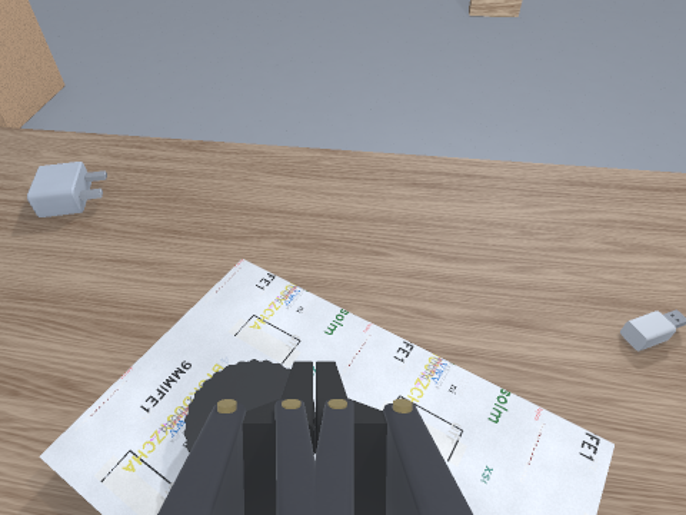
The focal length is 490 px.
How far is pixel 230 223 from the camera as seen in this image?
34.3 centimetres

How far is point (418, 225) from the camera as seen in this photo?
0.342m

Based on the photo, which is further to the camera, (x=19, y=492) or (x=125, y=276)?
(x=125, y=276)

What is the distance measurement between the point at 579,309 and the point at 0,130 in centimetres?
49.2

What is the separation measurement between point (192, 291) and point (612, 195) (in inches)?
11.83

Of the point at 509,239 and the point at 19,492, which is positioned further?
the point at 509,239

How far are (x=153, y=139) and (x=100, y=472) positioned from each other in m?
0.294

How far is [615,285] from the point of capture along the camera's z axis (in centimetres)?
30.6

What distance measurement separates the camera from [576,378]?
10.33 inches

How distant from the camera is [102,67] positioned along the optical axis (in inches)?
76.81

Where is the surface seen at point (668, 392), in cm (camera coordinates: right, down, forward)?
(16.3, 6.8, 25.7)

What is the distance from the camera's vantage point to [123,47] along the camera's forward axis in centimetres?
208.0

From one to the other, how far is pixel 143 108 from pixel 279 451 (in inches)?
73.73

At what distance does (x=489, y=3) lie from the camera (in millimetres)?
2197

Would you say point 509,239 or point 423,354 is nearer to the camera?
point 423,354

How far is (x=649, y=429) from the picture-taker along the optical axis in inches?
9.60

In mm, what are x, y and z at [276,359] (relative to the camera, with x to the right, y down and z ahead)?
(-34, 52, 247)
